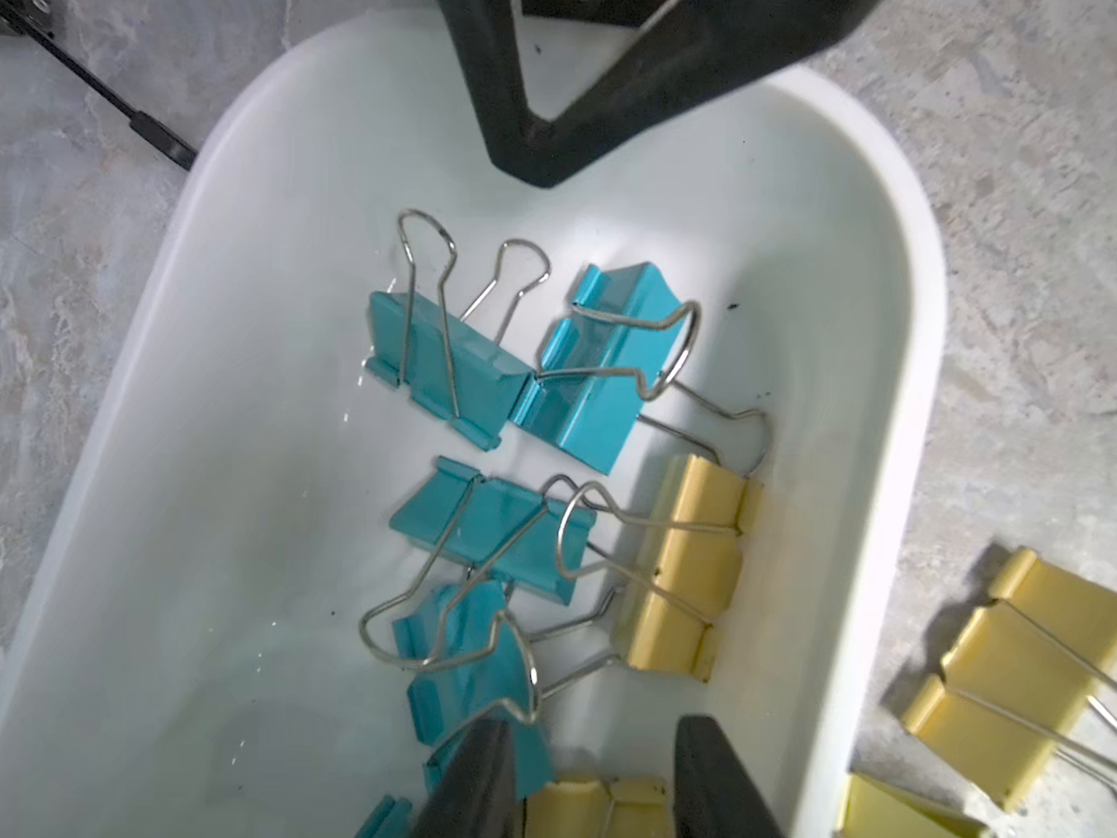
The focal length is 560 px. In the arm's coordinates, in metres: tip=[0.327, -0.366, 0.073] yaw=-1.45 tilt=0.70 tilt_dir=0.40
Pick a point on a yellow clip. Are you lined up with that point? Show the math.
Yellow clip: at (593, 836)
Going straight down, the gripper lands at: (644, 671)
Gap right in the image ≈ -0.013 m
Gap up in the image ≈ -0.037 m
Image right, in the arm's axes = (cos(yaw), sin(yaw)) = (cos(-1.45), sin(-1.45)) = (0.121, -0.993)
Image up, in the arm's axes = (-sin(yaw), cos(yaw)) = (0.993, 0.121)
Move = gap right × image right + gap up × image up = -0.013 × (0.121, -0.993) + (-0.037) × (0.993, 0.121) = (-0.038, 0.008) m
New position = tip + move = (0.327, -0.366) + (-0.038, 0.008) = (0.289, -0.358) m
Distance to move = √((-0.038)² + 0.008²) = 0.039 m
Lined up (within 0.02 m)? 0.039 ≥ 0.02, so no
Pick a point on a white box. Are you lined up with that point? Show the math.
White box: at (290, 199)
Going straight down, the gripper lands at: (644, 671)
Gap right in the image ≈ -0.083 m
Gap up in the image ≈ 0.117 m
Image right, in the arm's axes = (cos(yaw), sin(yaw)) = (cos(-1.45), sin(-1.45)) = (0.121, -0.993)
Image up, in the arm's axes = (-sin(yaw), cos(yaw)) = (0.993, 0.121)
Move = gap right × image right + gap up × image up = -0.083 × (0.121, -0.993) + 0.117 × (0.993, 0.121) = (0.106, 0.097) m
New position = tip + move = (0.327, -0.366) + (0.106, 0.097) = (0.433, -0.269) m
Distance to move = √(0.106² + 0.097²) = 0.144 m
Lined up (within 0.02 m)? 0.144 ≥ 0.02, so no
